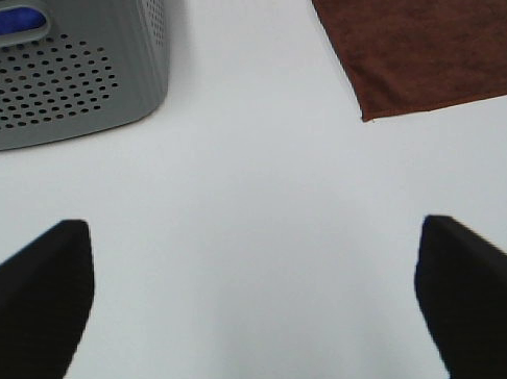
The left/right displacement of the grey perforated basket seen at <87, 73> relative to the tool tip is 13 centimeters to the left.
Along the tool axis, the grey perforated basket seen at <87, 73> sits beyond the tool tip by 29 centimeters.
